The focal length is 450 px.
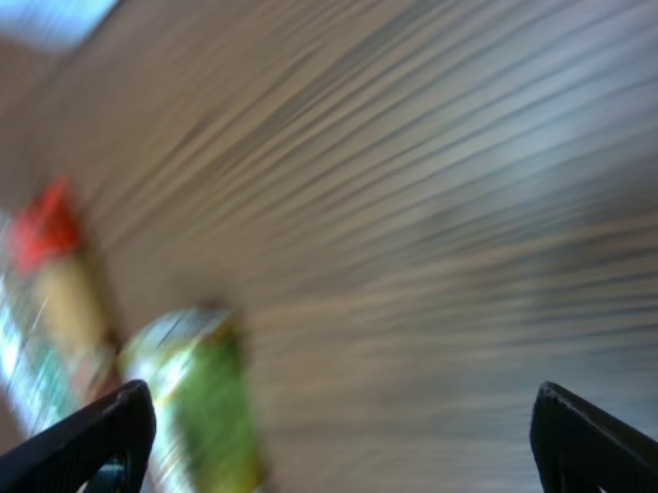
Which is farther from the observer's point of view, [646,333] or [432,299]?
[432,299]

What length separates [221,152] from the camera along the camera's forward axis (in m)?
0.262

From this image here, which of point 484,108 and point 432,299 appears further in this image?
point 432,299

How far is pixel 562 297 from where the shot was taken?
0.185m

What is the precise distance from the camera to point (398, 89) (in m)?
0.204

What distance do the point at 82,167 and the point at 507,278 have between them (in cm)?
30.0

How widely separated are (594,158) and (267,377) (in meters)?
0.210

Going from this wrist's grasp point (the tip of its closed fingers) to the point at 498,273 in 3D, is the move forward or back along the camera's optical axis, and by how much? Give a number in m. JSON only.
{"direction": "forward", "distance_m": 0.101}

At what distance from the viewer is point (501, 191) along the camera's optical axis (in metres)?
0.190

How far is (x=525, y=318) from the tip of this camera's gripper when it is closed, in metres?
0.130

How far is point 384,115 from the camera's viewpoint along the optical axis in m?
0.210

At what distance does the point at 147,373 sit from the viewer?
246mm

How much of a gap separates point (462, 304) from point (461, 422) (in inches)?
2.39

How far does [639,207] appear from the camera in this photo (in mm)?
166

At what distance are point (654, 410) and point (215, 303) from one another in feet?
0.766

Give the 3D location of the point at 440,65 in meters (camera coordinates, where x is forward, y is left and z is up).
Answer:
(0.193, -0.049, 0.080)

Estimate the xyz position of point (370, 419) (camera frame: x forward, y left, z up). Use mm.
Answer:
(243, -23, -95)

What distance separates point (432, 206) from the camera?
20.6 cm

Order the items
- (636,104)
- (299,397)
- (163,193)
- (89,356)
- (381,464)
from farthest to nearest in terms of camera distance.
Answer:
(89,356)
(163,193)
(299,397)
(381,464)
(636,104)

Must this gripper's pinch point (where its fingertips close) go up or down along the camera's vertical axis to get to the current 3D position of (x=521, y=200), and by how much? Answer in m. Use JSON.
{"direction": "up", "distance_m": 0.054}

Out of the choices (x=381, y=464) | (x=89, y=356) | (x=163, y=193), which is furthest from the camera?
(x=89, y=356)

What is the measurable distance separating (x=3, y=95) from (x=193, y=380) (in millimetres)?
296

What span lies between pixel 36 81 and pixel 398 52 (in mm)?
289

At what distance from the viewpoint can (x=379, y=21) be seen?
0.665 ft

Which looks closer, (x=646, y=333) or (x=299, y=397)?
(x=646, y=333)

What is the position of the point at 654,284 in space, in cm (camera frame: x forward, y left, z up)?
(16.8, -12.6, -1.5)

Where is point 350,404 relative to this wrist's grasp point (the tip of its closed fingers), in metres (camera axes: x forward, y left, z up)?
(0.153, -0.010, -0.054)
